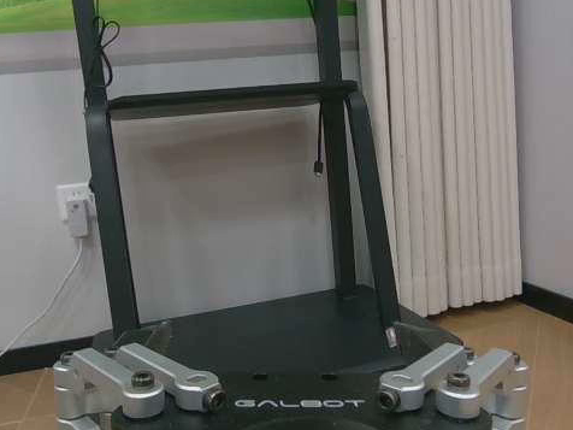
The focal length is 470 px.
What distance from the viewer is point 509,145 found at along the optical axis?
3.983 ft

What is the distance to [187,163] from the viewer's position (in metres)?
1.152

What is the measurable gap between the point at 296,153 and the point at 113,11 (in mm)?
547

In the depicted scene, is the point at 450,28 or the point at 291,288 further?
the point at 291,288

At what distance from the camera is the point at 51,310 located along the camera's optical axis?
111.2 centimetres

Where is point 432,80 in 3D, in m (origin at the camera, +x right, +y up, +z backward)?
(0.344, 0.319, -1.139)

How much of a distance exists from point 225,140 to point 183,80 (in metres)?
0.174

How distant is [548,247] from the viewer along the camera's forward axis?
3.973 feet

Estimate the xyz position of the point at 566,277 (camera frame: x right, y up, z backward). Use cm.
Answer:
(67.5, -15.2, -117.0)

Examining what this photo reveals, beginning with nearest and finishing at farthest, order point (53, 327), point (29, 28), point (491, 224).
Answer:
point (29, 28) → point (53, 327) → point (491, 224)

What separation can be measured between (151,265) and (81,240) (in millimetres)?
177

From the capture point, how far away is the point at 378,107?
3.705ft

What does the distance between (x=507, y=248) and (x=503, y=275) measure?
70mm

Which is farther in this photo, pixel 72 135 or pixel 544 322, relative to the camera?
pixel 544 322

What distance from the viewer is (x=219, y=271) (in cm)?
120.9

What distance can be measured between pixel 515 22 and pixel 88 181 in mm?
1115

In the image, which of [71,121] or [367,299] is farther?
[367,299]

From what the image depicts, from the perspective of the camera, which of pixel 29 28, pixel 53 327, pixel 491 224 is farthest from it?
pixel 491 224

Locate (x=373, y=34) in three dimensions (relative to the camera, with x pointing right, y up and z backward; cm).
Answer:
(19.8, 41.3, -109.6)

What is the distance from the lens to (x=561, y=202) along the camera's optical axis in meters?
1.154

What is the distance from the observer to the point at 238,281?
4.024 ft

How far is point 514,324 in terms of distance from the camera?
1.182 meters

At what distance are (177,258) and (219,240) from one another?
0.115 m
